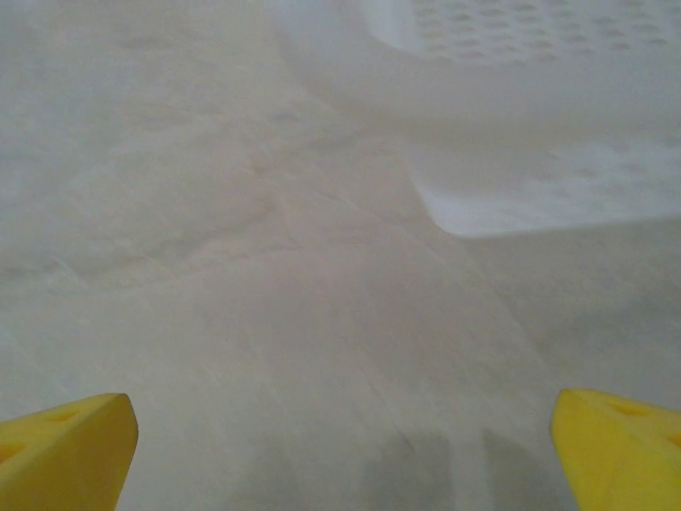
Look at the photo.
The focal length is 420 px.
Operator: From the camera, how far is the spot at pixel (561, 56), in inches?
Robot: I'd estimate 7.5 inches.
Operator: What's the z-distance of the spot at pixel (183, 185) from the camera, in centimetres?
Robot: The spot at pixel (183, 185) sits about 19.6 centimetres away.
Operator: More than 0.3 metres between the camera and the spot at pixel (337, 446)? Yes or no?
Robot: No.
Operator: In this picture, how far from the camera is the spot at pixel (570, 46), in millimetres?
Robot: Depth: 192 millimetres.
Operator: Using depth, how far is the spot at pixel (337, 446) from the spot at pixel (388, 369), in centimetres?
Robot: ~3.0 centimetres
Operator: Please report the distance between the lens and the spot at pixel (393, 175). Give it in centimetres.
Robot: Somewhere near 18.1 centimetres.
